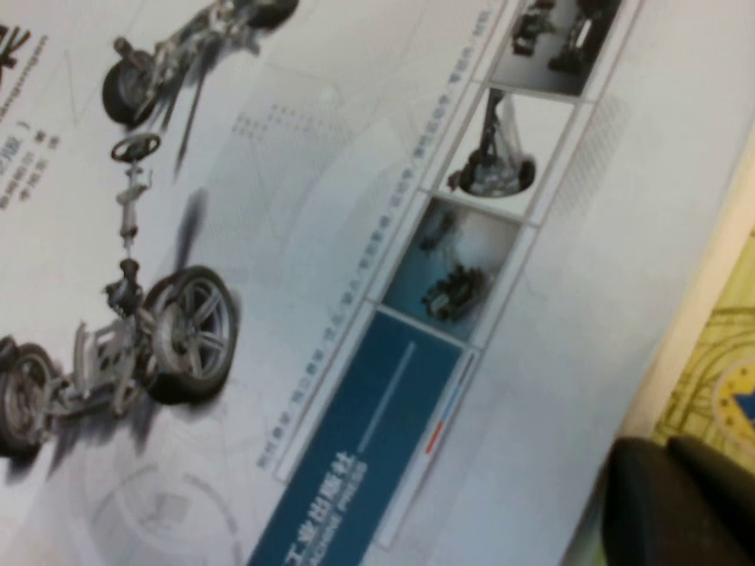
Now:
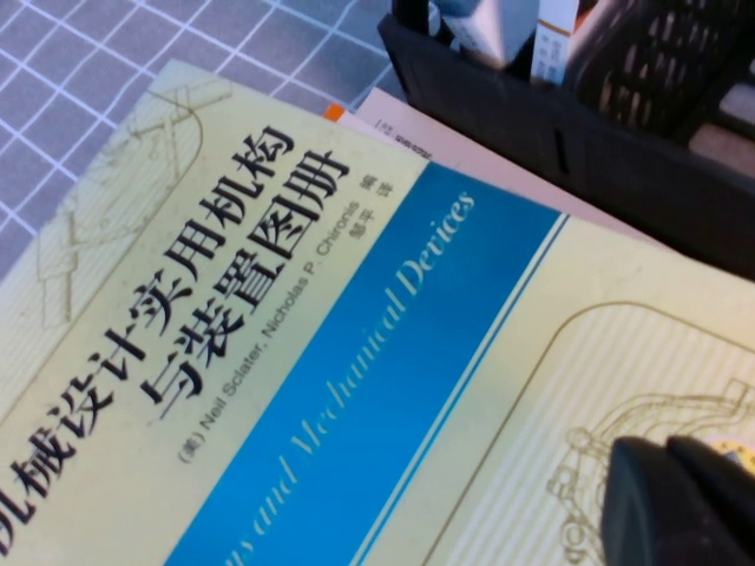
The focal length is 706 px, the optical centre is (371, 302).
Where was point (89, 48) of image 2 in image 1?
out of view
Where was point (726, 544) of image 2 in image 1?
on the gripper
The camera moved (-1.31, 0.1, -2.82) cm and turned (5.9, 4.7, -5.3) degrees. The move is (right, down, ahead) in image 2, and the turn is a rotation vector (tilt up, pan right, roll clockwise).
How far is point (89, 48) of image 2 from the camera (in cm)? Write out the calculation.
Same point in image 1: out of view, so can't triangulate
Depth by eye ≈ 47.9 cm
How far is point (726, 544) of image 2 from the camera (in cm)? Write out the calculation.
Same point in image 1: it moves with the camera, so can't triangulate
Depth by eye ≈ 7.8 cm
